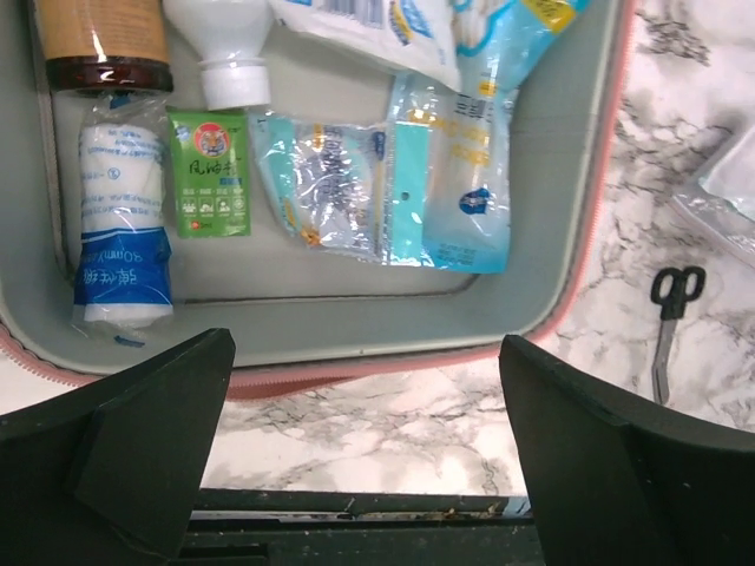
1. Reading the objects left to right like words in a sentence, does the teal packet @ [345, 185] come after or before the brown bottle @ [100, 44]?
after
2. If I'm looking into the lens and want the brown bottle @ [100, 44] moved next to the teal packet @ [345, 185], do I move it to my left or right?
left
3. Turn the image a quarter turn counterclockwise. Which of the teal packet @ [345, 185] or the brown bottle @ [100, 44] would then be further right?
the teal packet
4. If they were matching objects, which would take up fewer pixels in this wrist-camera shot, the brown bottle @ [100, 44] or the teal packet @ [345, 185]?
the teal packet
